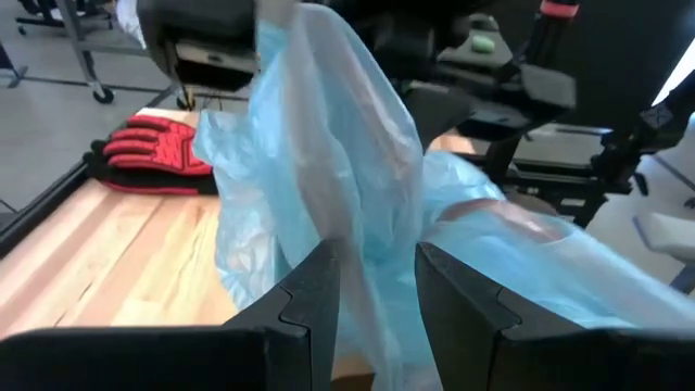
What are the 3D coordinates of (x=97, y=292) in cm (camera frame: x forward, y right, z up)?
(43.0, -31.3, -11.5)

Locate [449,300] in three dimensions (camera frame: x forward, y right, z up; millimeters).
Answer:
(78, 22, -22)

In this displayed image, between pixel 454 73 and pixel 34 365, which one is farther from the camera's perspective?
pixel 454 73

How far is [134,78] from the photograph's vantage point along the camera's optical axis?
271.4cm

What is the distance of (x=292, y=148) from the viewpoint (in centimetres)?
10.8

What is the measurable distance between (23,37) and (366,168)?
4.474 m

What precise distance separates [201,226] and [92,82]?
8.187 ft

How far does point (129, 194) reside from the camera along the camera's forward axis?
1.883 ft

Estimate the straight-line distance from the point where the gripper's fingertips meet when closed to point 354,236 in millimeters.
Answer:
12

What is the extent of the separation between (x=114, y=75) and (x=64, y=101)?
18.43 inches

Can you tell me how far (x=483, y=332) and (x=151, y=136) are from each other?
2.148 feet

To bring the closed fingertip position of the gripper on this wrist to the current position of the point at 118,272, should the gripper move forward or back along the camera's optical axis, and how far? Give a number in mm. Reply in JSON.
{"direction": "forward", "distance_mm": 346}

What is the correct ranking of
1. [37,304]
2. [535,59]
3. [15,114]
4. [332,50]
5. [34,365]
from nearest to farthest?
[34,365], [332,50], [37,304], [535,59], [15,114]

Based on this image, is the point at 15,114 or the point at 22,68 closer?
the point at 15,114

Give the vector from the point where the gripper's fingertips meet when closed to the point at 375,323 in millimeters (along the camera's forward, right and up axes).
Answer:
(7, -2, -22)

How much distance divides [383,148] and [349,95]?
0.79 inches

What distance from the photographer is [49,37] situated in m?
3.208

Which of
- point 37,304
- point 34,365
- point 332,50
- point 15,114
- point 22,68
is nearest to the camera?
point 34,365

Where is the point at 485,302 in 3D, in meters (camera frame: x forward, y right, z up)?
(0.067, 0.026, -0.020)

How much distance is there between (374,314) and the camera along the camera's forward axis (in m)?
0.116

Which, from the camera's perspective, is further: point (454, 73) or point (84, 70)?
point (84, 70)

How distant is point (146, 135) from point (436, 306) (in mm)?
641

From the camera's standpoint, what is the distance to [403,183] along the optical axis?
118mm

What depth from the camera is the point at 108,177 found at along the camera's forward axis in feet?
1.866

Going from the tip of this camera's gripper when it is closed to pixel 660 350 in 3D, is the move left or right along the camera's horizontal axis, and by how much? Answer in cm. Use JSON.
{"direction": "right", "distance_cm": 2.2}

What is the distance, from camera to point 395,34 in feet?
0.444

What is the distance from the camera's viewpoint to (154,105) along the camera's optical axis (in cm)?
241.9
